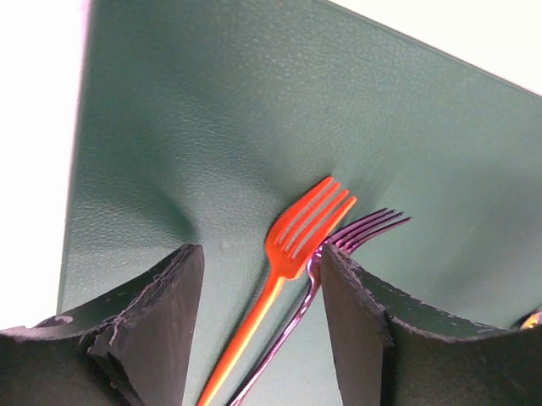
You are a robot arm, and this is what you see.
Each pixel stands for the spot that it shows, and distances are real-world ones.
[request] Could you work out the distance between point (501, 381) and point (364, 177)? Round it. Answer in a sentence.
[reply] The segment joining point (501, 381) and point (364, 177) has a length of 0.14 m.
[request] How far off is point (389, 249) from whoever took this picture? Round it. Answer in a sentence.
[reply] As far as I can tell, point (389, 249) is 0.21 m from the camera.
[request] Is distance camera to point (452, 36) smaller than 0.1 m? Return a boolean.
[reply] False
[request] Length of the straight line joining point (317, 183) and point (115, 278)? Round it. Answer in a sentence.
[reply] The real-world distance between point (317, 183) and point (115, 278) is approximately 0.10 m.
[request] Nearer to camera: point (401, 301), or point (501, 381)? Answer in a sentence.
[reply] Of point (401, 301) and point (501, 381), nearest the camera position is point (501, 381).
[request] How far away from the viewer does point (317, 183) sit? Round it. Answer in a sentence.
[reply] From the lens, point (317, 183) is about 0.17 m away.
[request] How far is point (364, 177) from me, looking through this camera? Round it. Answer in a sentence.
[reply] The z-distance from the camera to point (364, 177) is 0.18 m.
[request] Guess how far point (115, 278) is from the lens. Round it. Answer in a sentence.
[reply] Point (115, 278) sits 0.16 m from the camera.
